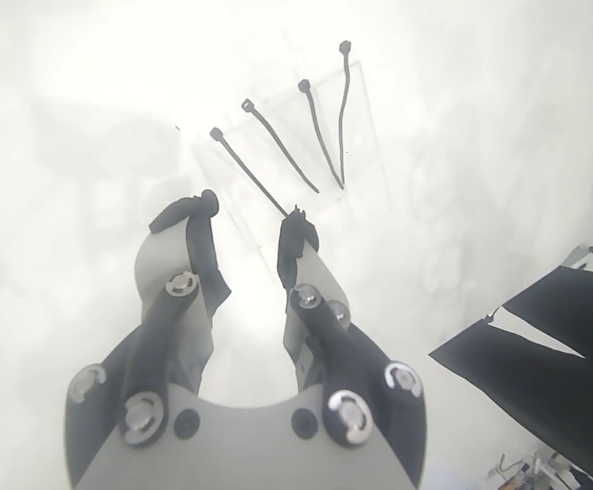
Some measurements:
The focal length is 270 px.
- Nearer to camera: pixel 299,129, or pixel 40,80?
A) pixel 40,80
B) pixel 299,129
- A
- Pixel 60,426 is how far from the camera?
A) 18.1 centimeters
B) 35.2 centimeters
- A
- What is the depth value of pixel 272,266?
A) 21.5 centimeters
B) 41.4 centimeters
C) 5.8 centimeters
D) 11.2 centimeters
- A
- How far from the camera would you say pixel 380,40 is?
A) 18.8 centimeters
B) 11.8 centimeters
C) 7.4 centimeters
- A
